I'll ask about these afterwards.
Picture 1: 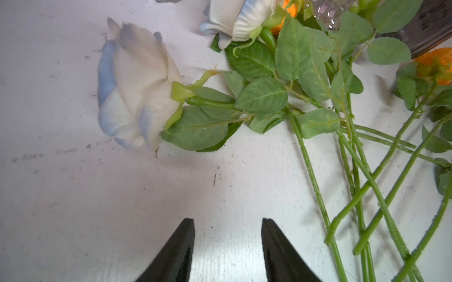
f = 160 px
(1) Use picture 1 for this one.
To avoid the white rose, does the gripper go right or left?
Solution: right
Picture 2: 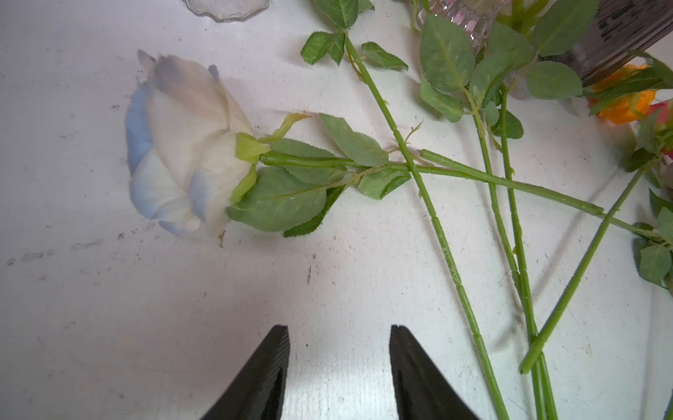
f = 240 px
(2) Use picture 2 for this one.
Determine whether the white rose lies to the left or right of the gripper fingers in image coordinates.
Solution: left
